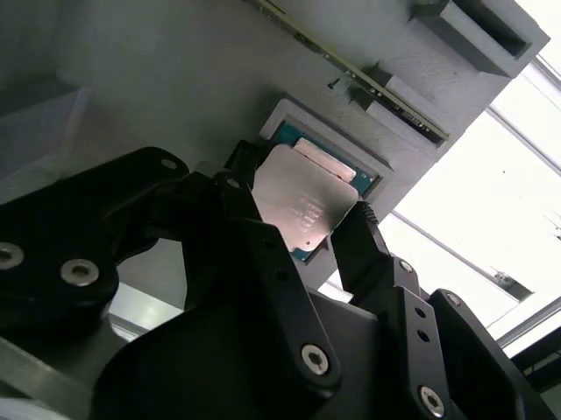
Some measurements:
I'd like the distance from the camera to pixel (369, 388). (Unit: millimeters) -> About 71 millimeters
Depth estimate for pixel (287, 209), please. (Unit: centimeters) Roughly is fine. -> About 15 centimeters
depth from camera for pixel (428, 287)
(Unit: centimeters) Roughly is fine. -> About 20 centimeters
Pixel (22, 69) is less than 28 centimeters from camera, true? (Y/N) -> Y
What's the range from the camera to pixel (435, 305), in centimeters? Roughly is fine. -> About 11 centimeters
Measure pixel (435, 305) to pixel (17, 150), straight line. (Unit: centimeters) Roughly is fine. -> About 15 centimeters
